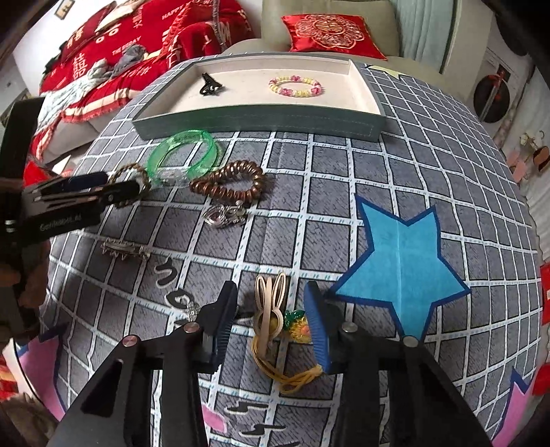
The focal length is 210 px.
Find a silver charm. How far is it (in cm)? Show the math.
Location: (218, 216)
Opposite edges: (222, 204), (226, 226)
Apparent size = √((226 - 222)² + (226 - 204)²) = 22 px
Real size ≈ 1.7 cm
Distance = focal length · real size / apparent size = 210 · 1.7 / 22 = 16.2 cm
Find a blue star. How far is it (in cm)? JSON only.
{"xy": [404, 273], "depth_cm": 13.0}
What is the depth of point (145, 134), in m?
0.21
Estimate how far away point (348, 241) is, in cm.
14.5
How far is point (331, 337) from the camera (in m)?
0.07
